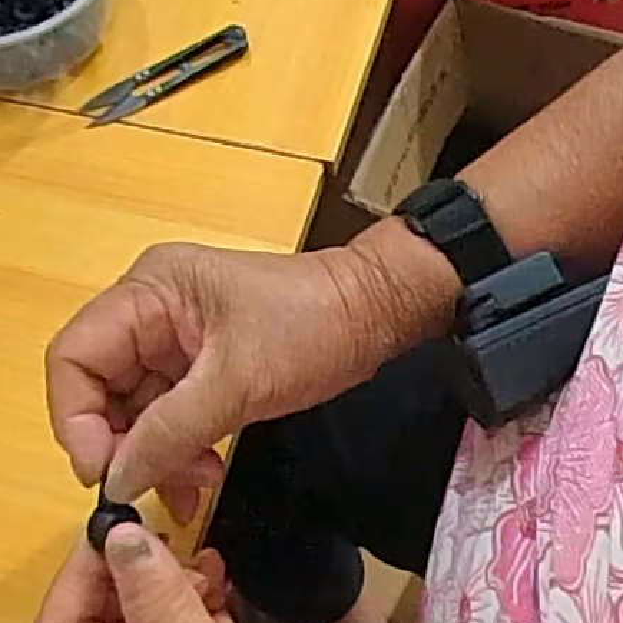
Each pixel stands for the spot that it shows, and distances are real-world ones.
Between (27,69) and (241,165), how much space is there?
136 mm

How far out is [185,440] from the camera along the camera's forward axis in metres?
0.279

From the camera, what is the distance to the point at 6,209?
453mm

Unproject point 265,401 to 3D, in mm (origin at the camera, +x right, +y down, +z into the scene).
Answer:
(-15, 29, 282)

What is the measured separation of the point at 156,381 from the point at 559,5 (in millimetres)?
799

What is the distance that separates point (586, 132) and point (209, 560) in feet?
0.679

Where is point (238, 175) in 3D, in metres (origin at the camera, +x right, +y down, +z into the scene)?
(-0.039, -0.073, 0.459)

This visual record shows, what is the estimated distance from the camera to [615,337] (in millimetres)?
259

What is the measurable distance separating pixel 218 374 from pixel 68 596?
8.9cm

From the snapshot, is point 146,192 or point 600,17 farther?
point 600,17

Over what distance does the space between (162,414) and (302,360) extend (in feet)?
0.160

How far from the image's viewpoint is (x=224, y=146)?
1.525 ft

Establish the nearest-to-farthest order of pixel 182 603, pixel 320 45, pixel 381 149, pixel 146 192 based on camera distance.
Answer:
1. pixel 182 603
2. pixel 146 192
3. pixel 320 45
4. pixel 381 149

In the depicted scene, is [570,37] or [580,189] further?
[570,37]

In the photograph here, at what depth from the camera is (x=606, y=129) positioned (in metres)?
0.301

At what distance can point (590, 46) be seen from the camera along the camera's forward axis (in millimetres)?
952

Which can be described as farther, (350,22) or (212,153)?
(350,22)

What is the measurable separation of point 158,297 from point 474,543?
141mm

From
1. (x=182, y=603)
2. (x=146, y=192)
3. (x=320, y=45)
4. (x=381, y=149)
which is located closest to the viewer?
(x=182, y=603)

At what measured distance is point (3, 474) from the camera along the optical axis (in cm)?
38.7

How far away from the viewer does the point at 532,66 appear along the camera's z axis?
967mm

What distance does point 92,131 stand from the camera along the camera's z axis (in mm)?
477

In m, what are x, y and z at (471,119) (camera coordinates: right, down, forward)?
(0.186, -0.223, 0.995)
